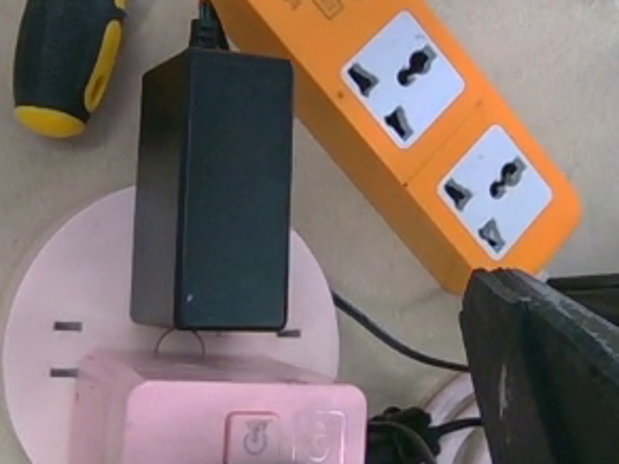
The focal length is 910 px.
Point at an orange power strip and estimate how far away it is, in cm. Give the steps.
Position in the image: (408, 115)
Endpoints: (320, 142), (448, 34)
Apparent size = √((448 − 320)² + (142 − 34)²) = 167 px
Real size ≈ 5.5 cm
Distance from the camera = focal length × real size ÷ apparent size = 910 × 5.5 ÷ 167 = 30.0 cm
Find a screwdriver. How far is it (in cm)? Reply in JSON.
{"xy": [71, 32], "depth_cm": 26.0}
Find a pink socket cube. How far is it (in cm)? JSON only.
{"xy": [177, 414], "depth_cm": 20.1}
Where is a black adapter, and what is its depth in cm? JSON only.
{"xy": [213, 138], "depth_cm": 22.6}
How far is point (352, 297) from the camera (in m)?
0.314
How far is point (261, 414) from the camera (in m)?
0.206
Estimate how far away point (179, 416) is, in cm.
20.0
